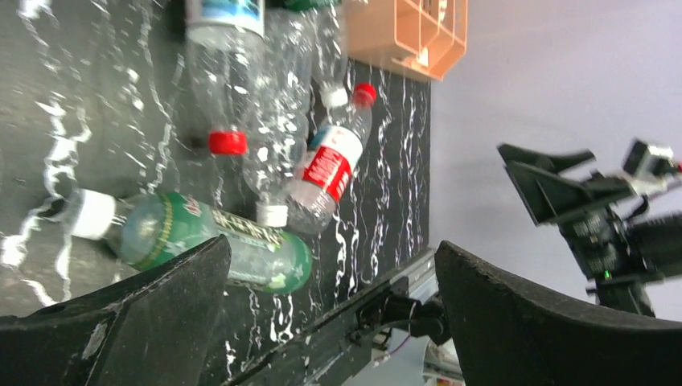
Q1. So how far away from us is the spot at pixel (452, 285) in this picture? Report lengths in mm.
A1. 115 mm

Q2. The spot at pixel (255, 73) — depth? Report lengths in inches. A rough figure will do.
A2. 12 in

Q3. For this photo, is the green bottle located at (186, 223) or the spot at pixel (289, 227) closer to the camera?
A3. the green bottle located at (186, 223)

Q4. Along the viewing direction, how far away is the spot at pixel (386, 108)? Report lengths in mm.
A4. 622 mm

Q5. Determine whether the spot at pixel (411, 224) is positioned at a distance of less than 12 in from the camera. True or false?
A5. false

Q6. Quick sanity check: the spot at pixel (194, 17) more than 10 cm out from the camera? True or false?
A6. true

